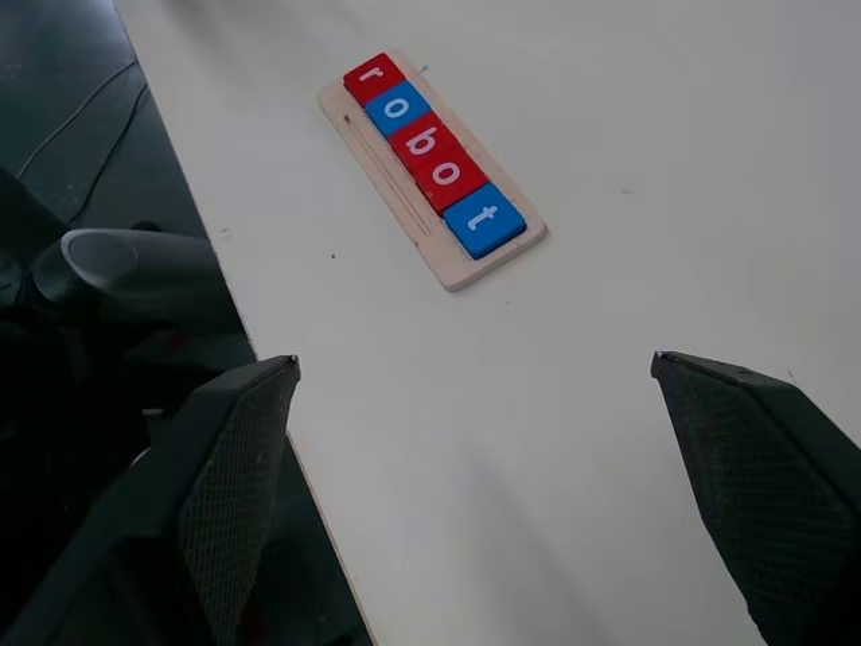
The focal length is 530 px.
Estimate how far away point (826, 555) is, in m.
0.060
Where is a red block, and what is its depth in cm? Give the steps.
Pixel: (378, 74)
Edge pixels: (351, 92), (395, 64)
Apparent span = sqrt((395 - 351)^2 + (92 - 64)^2) = 52 px
Physical span ≈ 3.3 cm
Distance from the camera = focal length * physical span / apparent span = 530 * 3.3 / 52 = 33.6 cm
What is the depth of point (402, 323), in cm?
26.5
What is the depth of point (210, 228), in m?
0.313
